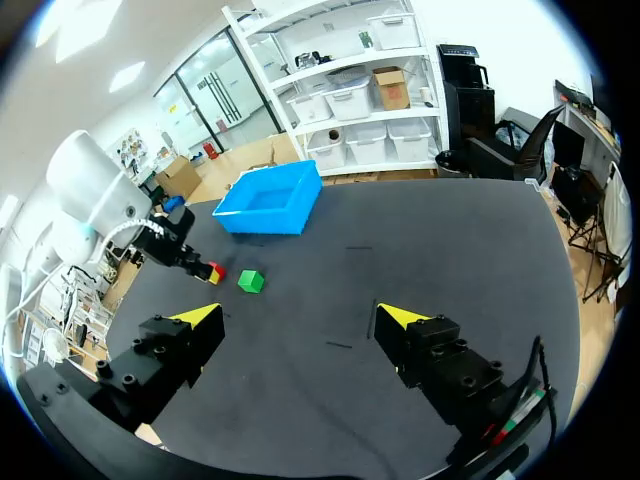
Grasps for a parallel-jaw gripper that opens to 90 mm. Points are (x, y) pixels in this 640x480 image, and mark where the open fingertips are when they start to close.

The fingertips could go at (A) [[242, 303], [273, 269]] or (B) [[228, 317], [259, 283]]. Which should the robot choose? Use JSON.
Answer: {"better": "A", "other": "finger_hits_object"}

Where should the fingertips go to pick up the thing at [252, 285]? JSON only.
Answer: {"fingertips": [[242, 293], [264, 272]]}

